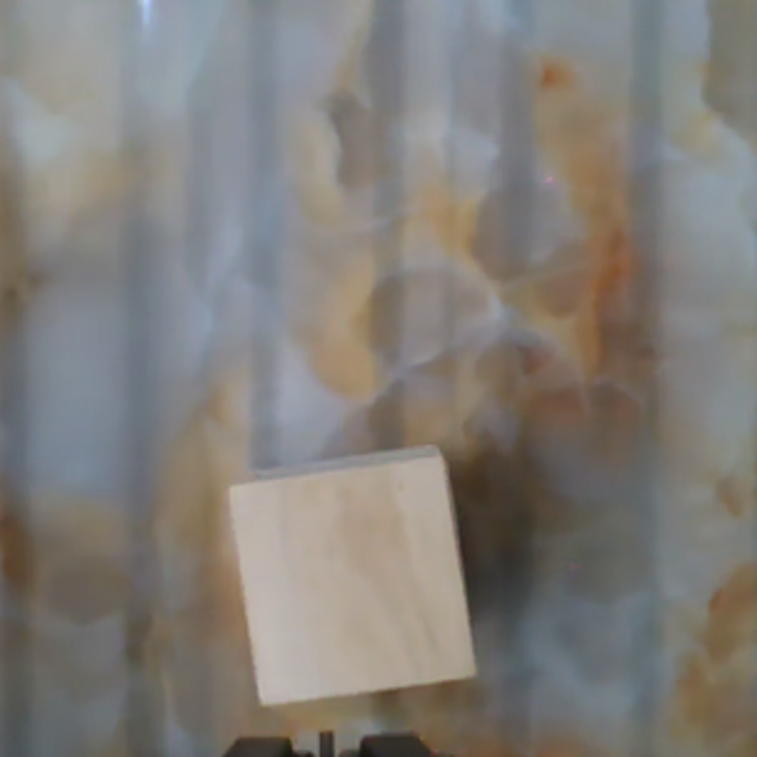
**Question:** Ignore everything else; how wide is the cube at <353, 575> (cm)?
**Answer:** The cube at <353, 575> is approximately 5.9 cm in width.

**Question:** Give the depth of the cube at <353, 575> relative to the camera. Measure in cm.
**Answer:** Seen from the camera, the cube at <353, 575> lies at a depth of 30.0 cm.

